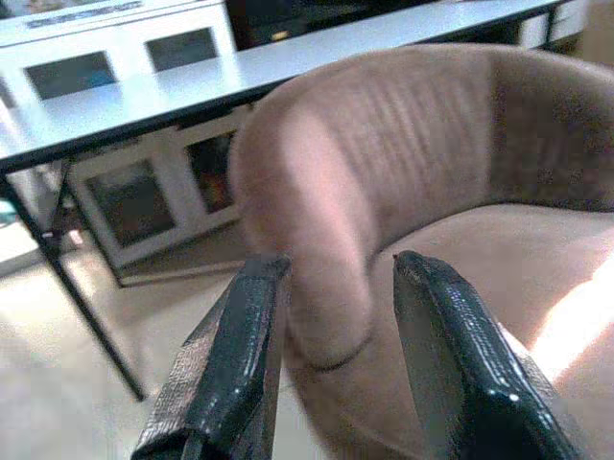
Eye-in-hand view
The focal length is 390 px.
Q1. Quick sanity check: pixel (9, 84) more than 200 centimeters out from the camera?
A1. No

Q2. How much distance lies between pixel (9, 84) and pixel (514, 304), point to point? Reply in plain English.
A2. Approximately 142.6 centimeters.

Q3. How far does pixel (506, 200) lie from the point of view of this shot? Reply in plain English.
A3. Roughly 89.0 centimeters.

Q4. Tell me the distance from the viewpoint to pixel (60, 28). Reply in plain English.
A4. Looks like 114.4 centimeters.

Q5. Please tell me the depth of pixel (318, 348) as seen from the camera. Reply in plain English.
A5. Estimated at 55.3 centimeters.

